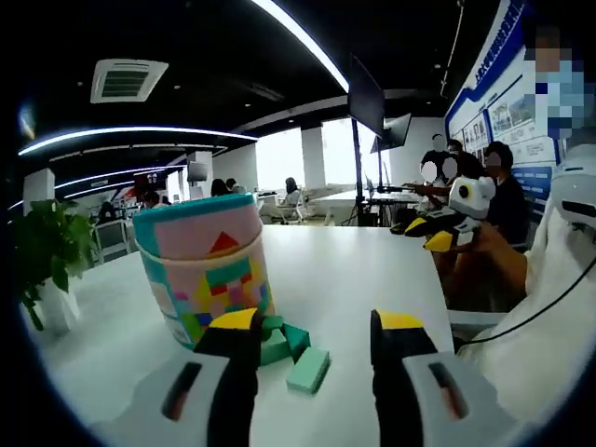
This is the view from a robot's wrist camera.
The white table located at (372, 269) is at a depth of 0.44 meters.
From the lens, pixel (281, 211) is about 3.27 meters away.
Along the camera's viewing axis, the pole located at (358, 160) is 1.10 meters out.
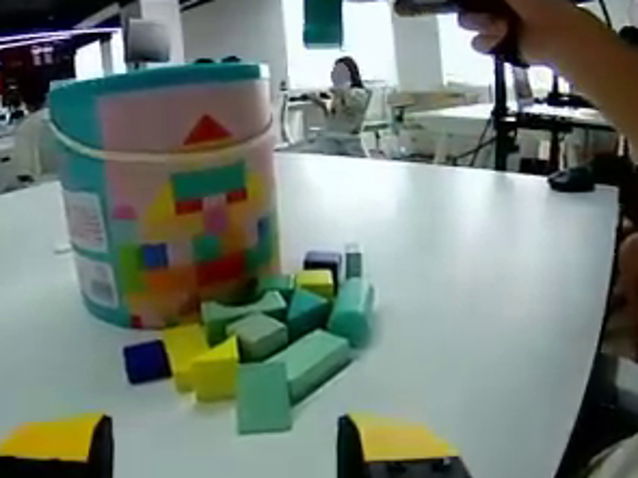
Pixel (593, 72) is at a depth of 0.28 meters.
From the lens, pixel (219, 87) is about 0.31 meters away.
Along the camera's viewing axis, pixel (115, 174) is 0.30 meters out.
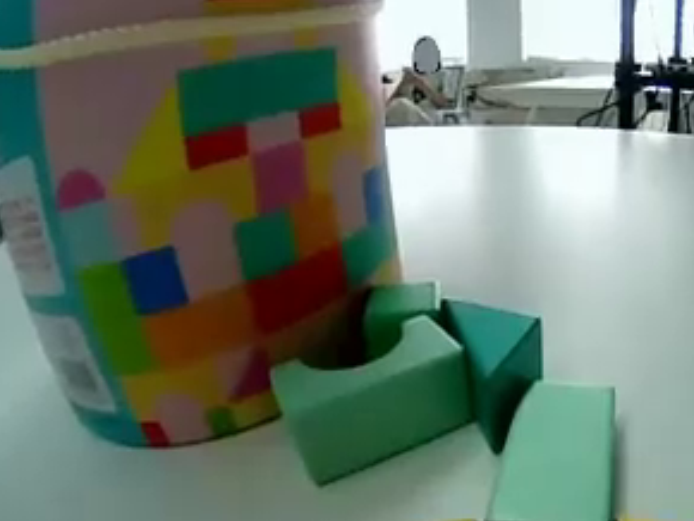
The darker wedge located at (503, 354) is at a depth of 0.15 meters.
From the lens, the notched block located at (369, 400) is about 0.15 meters away.
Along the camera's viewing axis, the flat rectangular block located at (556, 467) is 0.12 meters out.
